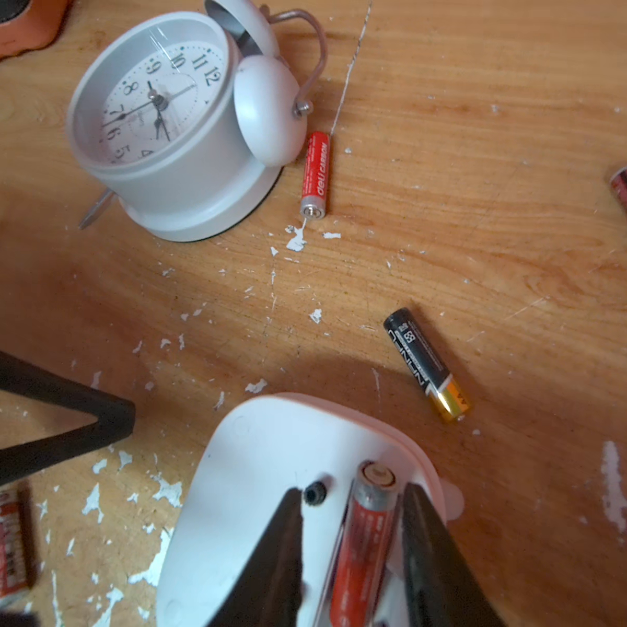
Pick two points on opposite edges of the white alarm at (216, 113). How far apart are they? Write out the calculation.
Actual size ≈ 12.3 cm
Opposite edges: (118, 38), (283, 165)
Size in pixels = sqrt((283 - 118)^2 + (165 - 38)^2) = 208 px
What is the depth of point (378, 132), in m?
0.207
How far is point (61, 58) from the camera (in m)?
0.318
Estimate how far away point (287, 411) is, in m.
0.128
